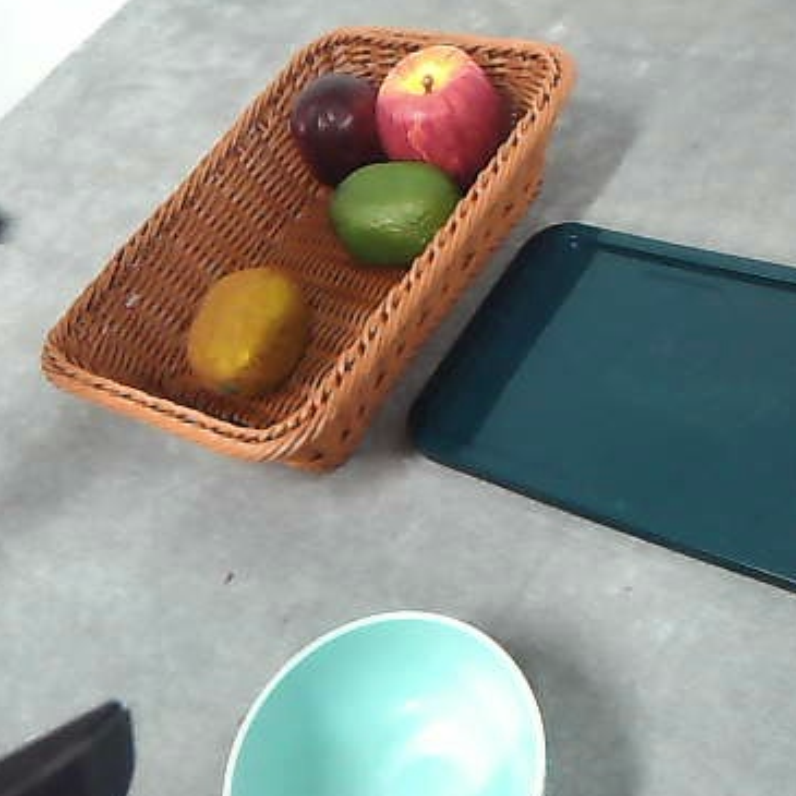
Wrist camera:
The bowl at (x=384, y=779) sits 292 mm from the gripper's fingertips.
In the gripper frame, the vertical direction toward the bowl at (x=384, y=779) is down.
